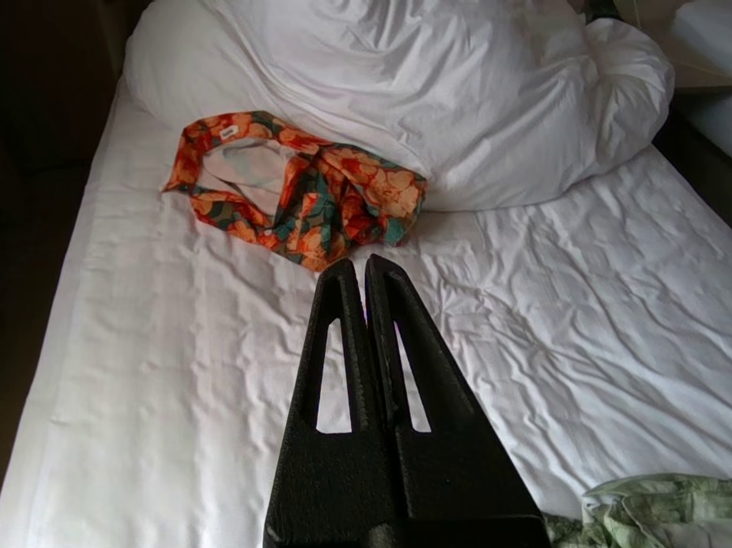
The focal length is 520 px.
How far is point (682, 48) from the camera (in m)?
1.599
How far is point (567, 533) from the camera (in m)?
0.548
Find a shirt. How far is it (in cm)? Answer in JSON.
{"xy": [687, 515], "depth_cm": 56.7}
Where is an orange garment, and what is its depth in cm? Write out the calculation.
Location: (297, 190)
Opposite edges: (268, 249), (316, 136)
Apparent size = √((316 − 268)² + (249 − 136)²) = 123 px
Physical size ≈ 20.5 cm
Distance from the camera = focal length × physical size / apparent size = 520 × 20.5 / 123 = 86.7 cm
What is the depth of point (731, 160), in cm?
155.1
